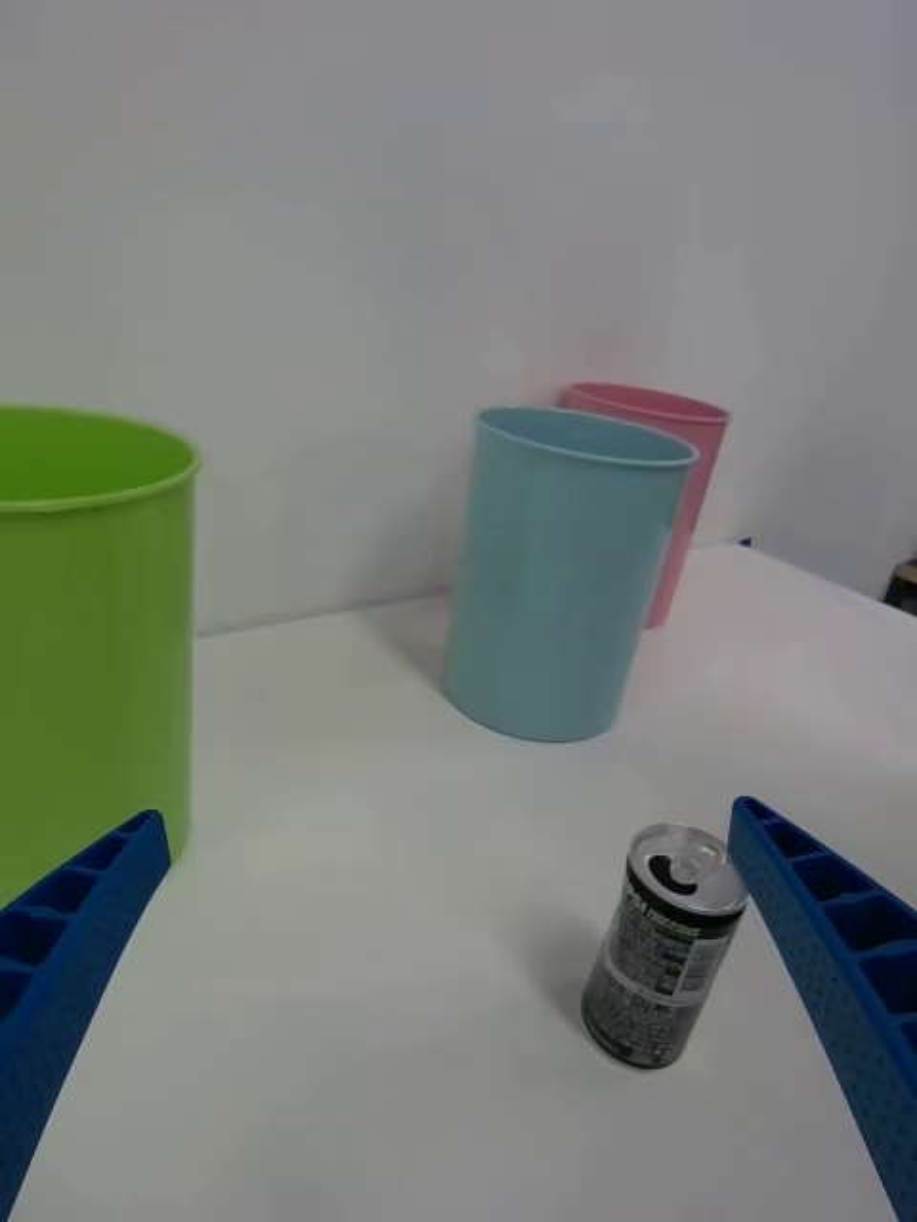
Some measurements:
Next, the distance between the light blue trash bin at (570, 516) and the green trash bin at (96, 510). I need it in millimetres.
~299 mm
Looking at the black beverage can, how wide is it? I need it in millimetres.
~46 mm
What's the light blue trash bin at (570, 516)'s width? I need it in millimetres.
~140 mm
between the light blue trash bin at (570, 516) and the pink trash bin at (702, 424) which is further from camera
the pink trash bin
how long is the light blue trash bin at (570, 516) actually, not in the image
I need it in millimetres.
~267 mm
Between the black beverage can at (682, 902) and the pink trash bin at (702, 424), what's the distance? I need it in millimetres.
~500 mm
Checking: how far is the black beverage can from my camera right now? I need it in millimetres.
~306 mm
